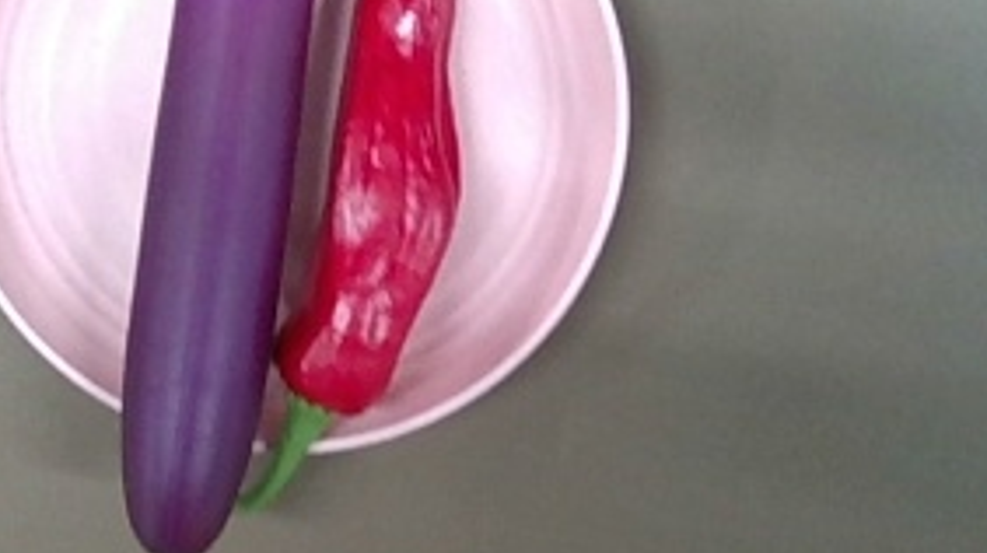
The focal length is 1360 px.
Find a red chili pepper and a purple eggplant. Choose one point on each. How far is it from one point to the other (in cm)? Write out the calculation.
Red chili pepper: at (397, 166), depth ≈ 37.0 cm
Purple eggplant: at (225, 134), depth ≈ 35.4 cm
Difference in the image plane ≈ 4.6 cm
Depth difference = 37.0 - 35.4 = 1.6 cm
Total distance = √(difference in the image plane² + depth difference²) = √(4.6² + 1.6²) = 4.9 cm
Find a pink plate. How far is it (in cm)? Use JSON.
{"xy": [54, 19], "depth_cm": 40.1}
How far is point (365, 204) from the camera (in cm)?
37.1
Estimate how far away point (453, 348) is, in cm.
40.2
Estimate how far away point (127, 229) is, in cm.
41.4
